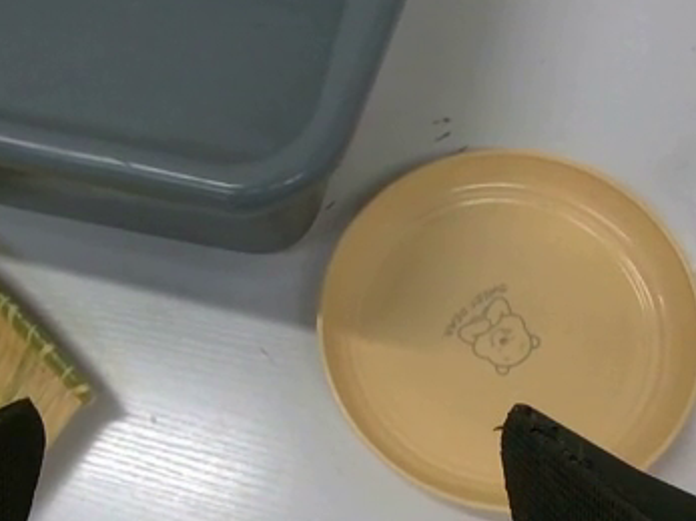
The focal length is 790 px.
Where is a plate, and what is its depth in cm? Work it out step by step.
Location: (504, 279)
Opposite edges: (329, 380), (689, 267)
Size in the image = √((689 - 329)² + (380 - 267)²) = 377 px
Actual size ≈ 19.9 cm
Depth = focal length · actual size / size in the image = 790 · 19.9 / 377 = 41.7 cm
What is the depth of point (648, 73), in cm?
47.5
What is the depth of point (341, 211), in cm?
46.5
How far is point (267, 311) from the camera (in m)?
0.451
